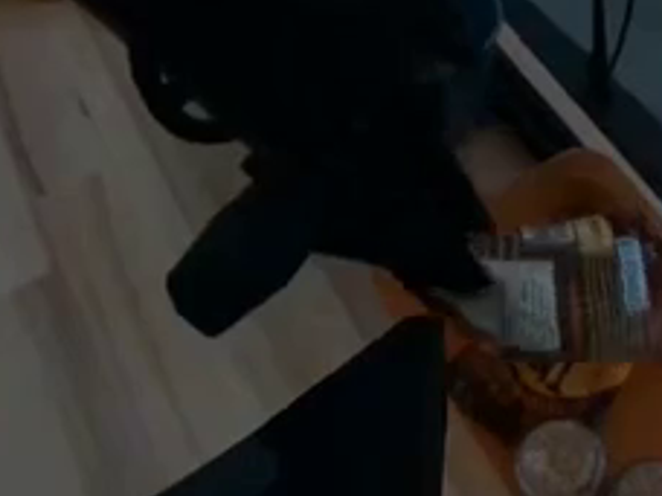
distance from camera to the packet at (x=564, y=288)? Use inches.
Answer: The camera is 14.7 inches from the packet at (x=564, y=288).
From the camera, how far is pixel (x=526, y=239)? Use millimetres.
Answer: Roughly 390 millimetres.
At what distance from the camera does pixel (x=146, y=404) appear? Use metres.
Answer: Somewhere near 0.488 metres.
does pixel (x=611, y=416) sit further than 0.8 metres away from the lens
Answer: No
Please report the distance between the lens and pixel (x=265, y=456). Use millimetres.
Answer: Estimated at 75 millimetres.
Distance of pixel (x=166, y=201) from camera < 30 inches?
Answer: Yes
